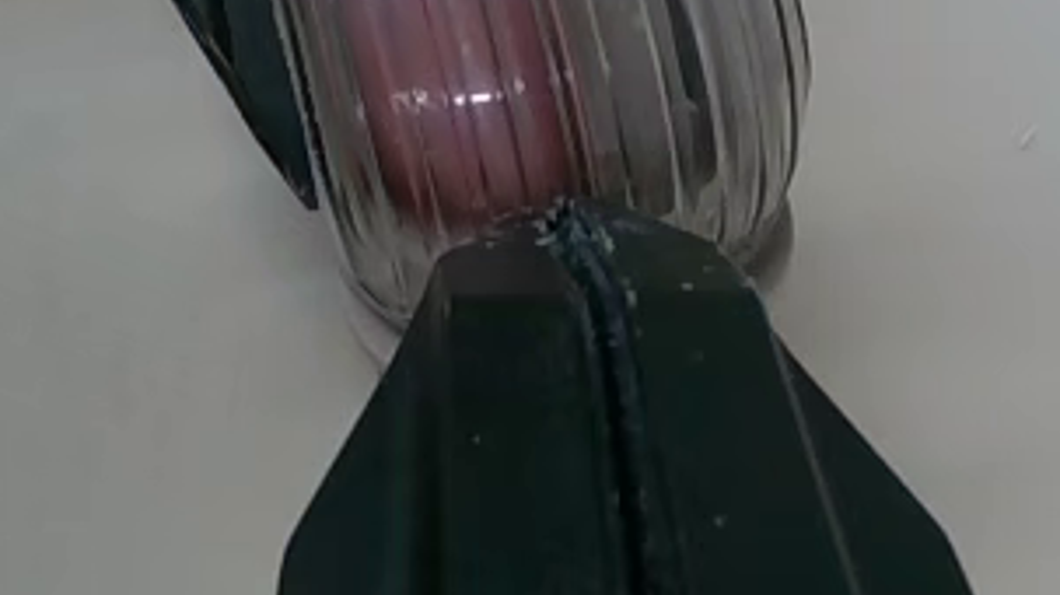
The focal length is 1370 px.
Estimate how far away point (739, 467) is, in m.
0.065
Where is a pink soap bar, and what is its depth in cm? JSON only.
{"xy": [449, 43], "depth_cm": 11.8}
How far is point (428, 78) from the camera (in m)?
0.118
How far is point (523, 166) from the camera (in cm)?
11.8
